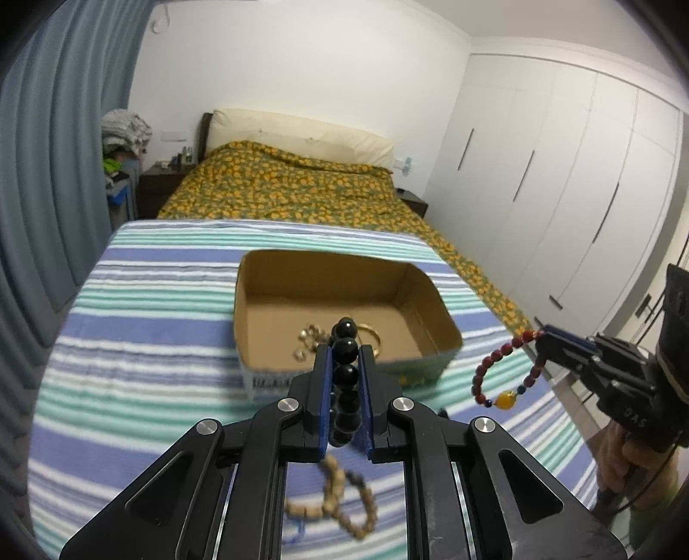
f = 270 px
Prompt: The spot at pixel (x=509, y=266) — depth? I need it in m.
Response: I'd estimate 1.852 meters.

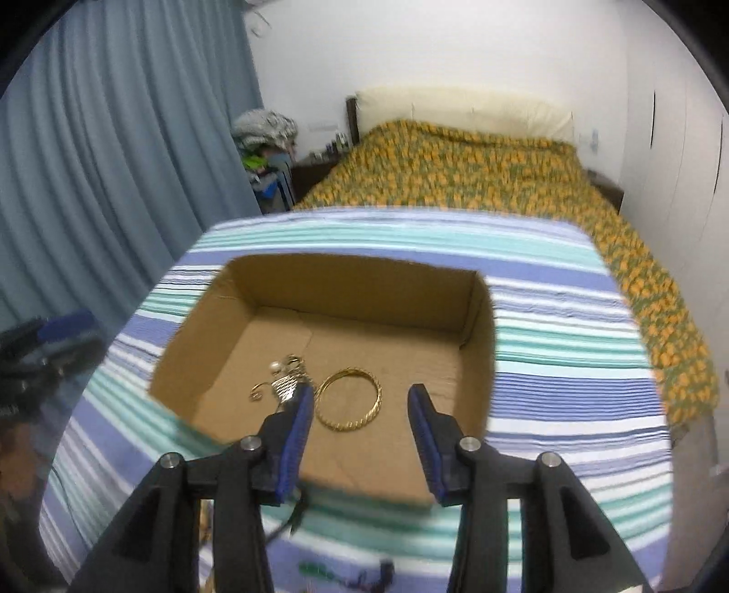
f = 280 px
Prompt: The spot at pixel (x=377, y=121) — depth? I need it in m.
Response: I'd estimate 1.677 meters.

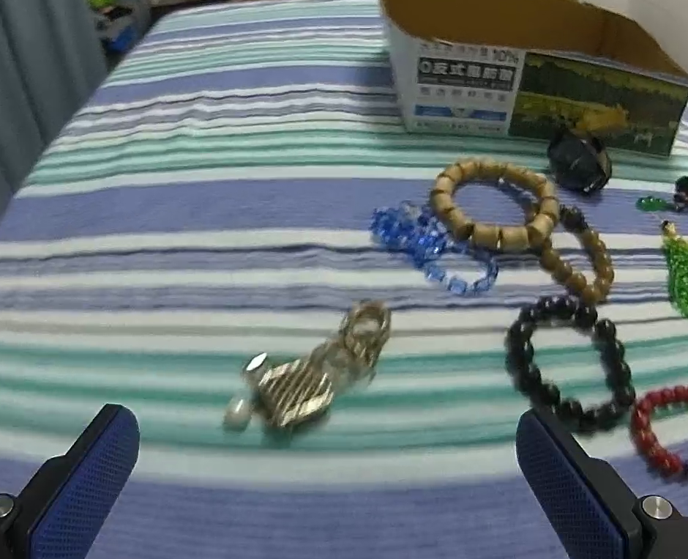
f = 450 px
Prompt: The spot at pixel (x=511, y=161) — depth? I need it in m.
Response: I'd estimate 0.320 meters.

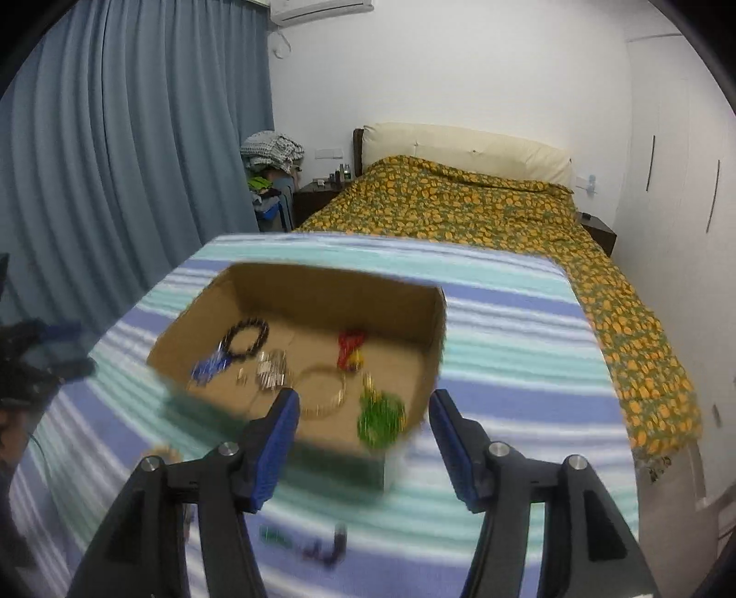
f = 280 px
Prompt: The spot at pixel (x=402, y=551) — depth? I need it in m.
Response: I'd estimate 0.175 meters.

